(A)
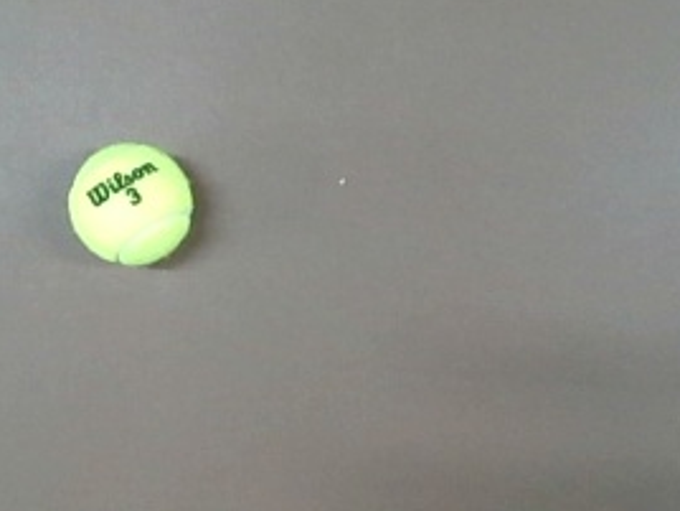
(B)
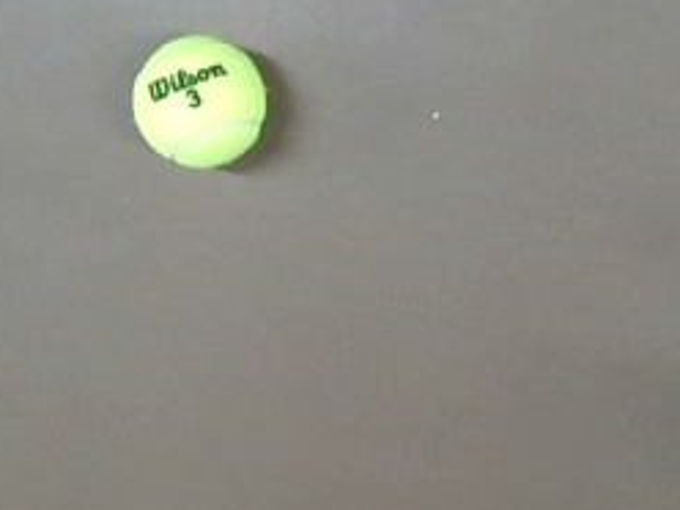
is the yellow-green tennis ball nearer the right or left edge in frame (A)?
Left.
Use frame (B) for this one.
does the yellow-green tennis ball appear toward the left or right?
Left.
